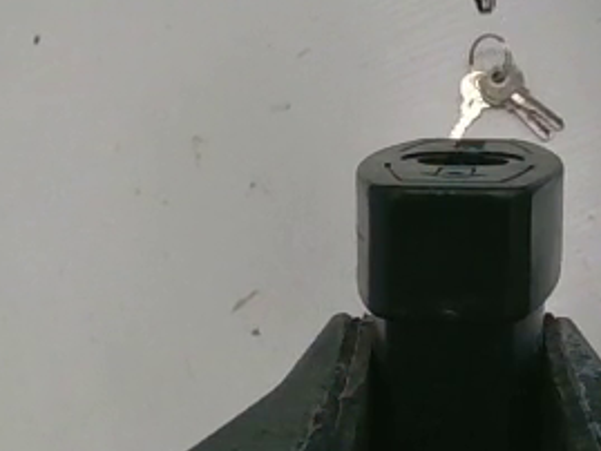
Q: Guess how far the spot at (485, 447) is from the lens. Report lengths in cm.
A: approx. 11.0 centimeters
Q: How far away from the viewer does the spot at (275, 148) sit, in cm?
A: approx. 44.1 centimeters
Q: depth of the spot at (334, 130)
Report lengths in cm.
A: approx. 43.1 centimeters
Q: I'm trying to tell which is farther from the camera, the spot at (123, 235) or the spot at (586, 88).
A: the spot at (123, 235)
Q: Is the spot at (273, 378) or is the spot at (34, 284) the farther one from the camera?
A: the spot at (34, 284)
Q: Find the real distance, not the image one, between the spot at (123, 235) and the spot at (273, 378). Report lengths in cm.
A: approx. 11.2 centimeters
